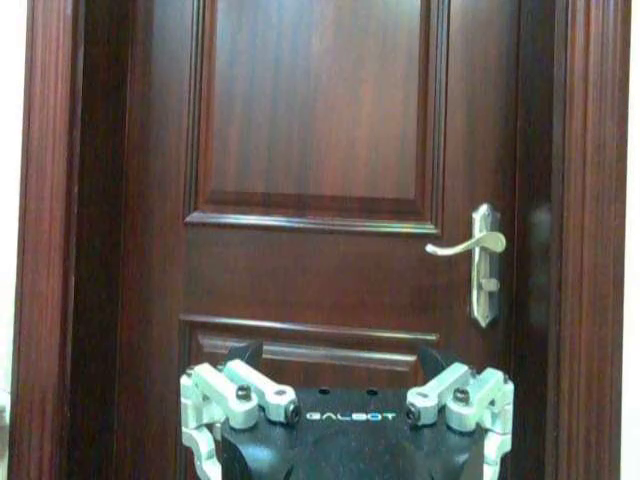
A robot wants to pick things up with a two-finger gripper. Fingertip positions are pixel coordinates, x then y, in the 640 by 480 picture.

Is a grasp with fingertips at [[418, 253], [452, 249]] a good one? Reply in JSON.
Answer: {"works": false, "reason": "finger_hits_object"}

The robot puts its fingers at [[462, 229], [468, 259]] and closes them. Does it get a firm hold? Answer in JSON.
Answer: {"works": true}

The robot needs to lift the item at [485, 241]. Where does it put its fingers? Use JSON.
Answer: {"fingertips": [[460, 233], [461, 259]]}

